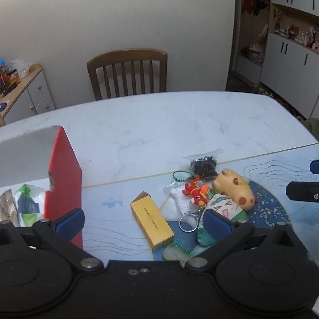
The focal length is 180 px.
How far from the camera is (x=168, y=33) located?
93.1 centimetres

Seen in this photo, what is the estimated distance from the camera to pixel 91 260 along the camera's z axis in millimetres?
57

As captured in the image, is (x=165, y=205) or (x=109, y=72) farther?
(x=109, y=72)

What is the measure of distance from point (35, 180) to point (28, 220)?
12.8 centimetres

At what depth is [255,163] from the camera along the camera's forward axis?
0.34 meters

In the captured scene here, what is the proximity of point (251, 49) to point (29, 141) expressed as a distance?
117.56 inches

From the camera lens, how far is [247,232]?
8.5cm

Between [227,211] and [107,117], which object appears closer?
[227,211]

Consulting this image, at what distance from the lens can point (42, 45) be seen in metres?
0.75

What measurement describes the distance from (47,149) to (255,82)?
283.9 cm

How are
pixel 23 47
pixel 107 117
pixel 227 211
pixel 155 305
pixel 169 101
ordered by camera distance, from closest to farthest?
1. pixel 155 305
2. pixel 227 211
3. pixel 107 117
4. pixel 169 101
5. pixel 23 47

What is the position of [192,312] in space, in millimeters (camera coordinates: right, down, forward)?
(10, 40, 35)

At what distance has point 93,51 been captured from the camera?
0.90 m

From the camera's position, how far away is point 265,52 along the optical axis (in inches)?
73.94

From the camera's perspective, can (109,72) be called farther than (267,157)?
Yes

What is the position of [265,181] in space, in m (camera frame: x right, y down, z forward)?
(0.206, 0.040, 0.310)

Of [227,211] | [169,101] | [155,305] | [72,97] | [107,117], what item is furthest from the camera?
[72,97]

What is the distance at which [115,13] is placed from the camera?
76.4 cm

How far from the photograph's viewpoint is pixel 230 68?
2.68 m

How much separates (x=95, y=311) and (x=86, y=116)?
0.48 m

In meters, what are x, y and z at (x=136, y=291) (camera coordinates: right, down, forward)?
(-0.006, 0.039, 0.043)

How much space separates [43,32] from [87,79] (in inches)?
17.30

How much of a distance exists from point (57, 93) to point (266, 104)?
3.786 ft
